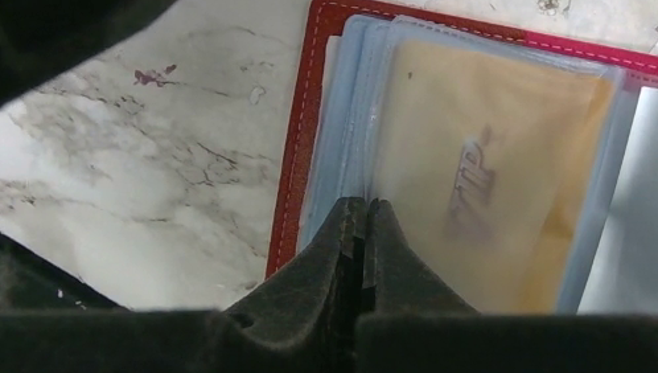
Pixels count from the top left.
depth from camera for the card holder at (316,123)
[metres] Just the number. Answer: 0.165
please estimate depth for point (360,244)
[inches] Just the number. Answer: 4.4
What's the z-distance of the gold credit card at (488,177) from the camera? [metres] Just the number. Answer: 0.146
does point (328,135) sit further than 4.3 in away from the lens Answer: Yes
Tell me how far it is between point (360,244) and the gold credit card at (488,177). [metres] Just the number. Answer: 0.051
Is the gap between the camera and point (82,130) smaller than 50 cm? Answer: Yes
